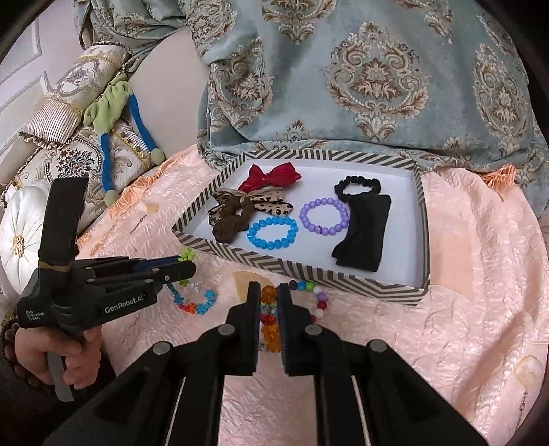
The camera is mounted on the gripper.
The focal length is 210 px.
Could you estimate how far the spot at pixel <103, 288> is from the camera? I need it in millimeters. Estimated at 113 millimeters.
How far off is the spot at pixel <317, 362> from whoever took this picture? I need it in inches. 2.6 inches from the camera.
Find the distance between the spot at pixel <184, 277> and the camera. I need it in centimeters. 19.7 centimeters from the camera.
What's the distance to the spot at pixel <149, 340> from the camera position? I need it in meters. 0.205 meters or so.
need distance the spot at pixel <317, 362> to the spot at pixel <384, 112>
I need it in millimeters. Around 420 millimeters.
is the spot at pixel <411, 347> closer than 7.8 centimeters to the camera No
